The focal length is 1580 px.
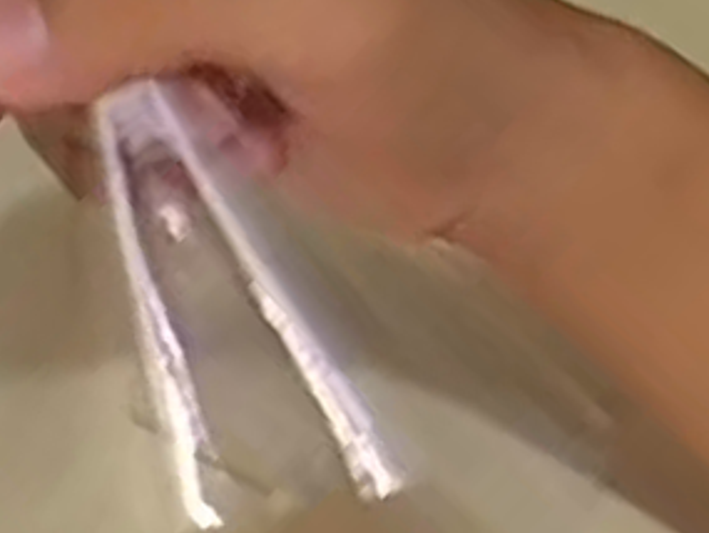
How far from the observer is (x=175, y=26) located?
0.735 feet

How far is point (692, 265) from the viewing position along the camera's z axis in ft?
0.955

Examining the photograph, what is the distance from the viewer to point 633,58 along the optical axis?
283 mm

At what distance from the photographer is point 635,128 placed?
0.279 meters

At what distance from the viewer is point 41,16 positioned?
224 millimetres

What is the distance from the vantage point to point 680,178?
0.285 m

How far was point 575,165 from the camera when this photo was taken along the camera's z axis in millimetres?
278

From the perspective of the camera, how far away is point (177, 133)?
0.827ft

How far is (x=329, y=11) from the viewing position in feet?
0.739

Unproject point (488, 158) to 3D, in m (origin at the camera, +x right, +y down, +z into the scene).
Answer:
(0.022, -0.018, 0.273)
